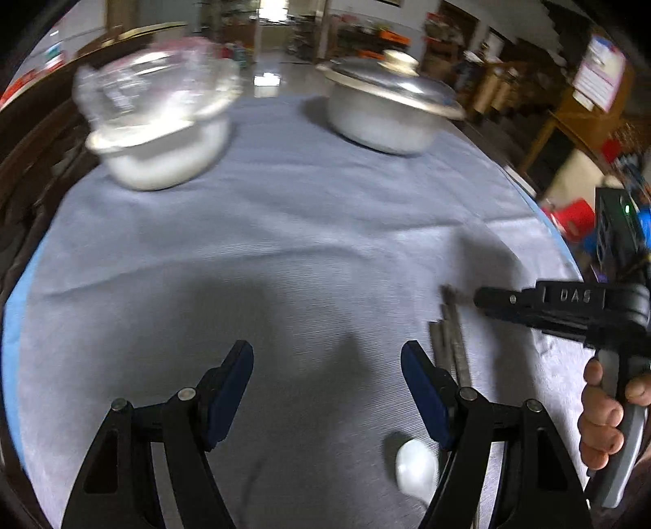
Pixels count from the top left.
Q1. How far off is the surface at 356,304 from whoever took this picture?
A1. Around 0.200 metres.

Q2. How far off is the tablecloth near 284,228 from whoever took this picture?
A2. Around 0.229 metres.

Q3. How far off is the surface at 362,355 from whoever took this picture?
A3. Around 0.179 metres.

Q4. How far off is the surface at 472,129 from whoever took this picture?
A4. Around 2.049 metres.

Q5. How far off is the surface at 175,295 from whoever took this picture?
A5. Around 0.178 metres.

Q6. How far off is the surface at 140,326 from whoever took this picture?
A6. Around 0.159 metres.

